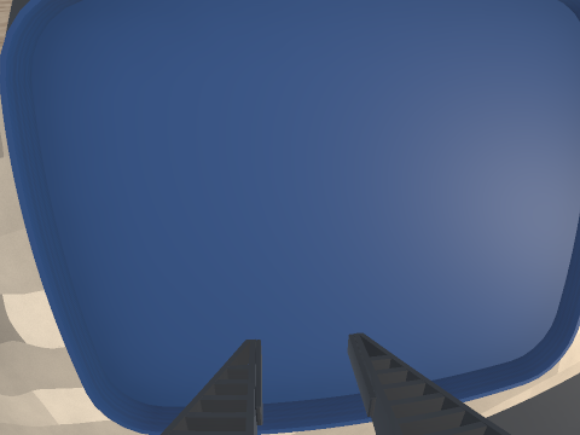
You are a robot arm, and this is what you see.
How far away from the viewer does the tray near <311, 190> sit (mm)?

148mm

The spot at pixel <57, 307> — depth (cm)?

13.7cm

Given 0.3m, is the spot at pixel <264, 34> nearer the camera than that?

yes

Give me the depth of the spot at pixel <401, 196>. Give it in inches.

6.0in

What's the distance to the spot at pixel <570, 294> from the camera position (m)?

0.171m

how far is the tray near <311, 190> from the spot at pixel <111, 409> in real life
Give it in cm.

14.6cm

